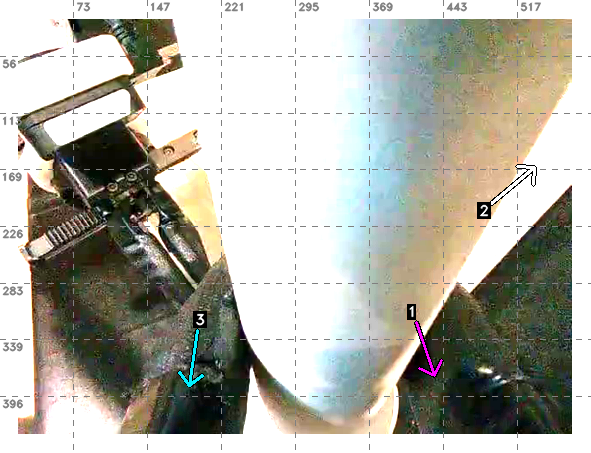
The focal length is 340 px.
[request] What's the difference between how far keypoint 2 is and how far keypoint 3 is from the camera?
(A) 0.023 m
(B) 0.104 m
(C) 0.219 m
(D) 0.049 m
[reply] C
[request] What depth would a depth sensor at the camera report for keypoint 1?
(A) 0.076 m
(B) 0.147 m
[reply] A
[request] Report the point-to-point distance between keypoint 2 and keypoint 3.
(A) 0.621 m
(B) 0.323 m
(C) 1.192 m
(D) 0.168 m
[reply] B
